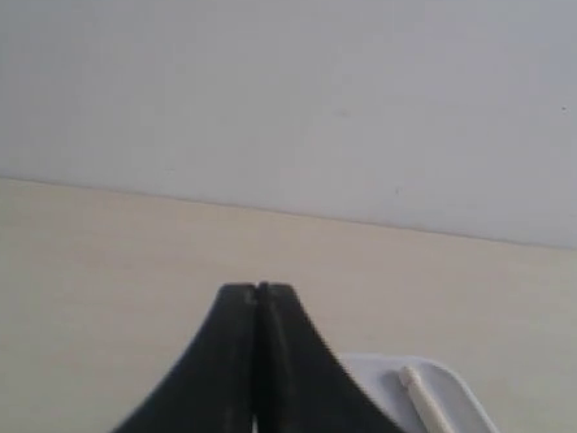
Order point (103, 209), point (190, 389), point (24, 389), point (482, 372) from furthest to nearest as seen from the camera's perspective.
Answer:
point (103, 209)
point (482, 372)
point (24, 389)
point (190, 389)

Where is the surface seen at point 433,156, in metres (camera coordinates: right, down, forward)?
(0.153, -0.064, 0.684)

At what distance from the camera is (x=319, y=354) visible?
0.302 ft

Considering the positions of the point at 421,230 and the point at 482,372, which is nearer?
the point at 482,372

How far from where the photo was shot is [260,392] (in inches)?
3.92

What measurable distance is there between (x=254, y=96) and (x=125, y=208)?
17.4 centimetres

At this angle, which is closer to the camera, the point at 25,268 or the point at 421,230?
the point at 25,268

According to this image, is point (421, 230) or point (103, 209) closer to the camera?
point (103, 209)

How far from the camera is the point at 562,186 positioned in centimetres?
71.4

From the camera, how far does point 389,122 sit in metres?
0.660

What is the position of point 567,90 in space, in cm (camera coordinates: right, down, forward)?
(28.1, -12.8, 65.7)

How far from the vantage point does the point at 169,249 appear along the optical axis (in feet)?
1.952

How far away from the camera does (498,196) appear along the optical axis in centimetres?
71.5

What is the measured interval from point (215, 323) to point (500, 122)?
2.054ft

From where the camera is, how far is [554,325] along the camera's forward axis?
607 millimetres

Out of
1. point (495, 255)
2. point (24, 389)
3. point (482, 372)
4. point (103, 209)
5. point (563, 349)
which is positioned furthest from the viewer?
point (495, 255)

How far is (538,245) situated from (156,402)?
73.7 cm

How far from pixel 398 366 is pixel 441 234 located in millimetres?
269

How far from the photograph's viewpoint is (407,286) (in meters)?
0.619

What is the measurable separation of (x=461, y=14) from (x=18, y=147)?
460 mm

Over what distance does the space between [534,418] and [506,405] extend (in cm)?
2.0

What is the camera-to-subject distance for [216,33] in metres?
0.598

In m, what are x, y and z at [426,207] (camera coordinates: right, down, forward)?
(0.152, -0.011, 0.716)
